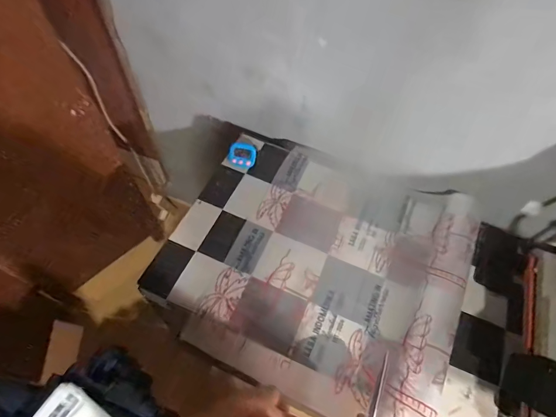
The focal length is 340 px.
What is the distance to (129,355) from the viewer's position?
880mm

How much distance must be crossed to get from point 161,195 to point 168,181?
7.8cm

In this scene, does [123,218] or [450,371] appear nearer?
[450,371]

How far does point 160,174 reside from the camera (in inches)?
60.83

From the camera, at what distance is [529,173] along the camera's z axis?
83.4 centimetres

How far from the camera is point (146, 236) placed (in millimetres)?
1506

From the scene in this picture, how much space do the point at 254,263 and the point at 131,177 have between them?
2.845 ft

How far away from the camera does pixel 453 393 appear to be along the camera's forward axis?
0.646 m

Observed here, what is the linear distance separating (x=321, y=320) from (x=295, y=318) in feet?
0.183

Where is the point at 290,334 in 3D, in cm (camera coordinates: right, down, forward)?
(2.6, 26.0, 67.9)

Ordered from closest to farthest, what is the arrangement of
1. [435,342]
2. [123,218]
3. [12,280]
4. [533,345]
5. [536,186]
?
1. [533,345]
2. [435,342]
3. [12,280]
4. [536,186]
5. [123,218]

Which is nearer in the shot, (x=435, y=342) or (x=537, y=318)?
(x=537, y=318)

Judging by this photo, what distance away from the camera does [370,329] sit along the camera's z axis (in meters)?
0.698

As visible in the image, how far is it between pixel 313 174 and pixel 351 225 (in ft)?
0.568

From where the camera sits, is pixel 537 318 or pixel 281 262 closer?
pixel 537 318

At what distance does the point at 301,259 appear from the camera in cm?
78.8

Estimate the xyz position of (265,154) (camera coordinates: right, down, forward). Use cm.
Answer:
(-3.6, -14.9, 96.3)

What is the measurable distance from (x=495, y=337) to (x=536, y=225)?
0.375m

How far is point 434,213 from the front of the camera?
0.856 meters

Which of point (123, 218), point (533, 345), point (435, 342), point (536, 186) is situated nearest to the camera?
point (533, 345)

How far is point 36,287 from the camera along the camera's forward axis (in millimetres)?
817

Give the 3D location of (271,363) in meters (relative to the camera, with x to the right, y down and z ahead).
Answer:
(-0.012, 0.310, 0.655)

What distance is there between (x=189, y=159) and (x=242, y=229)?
2.914ft
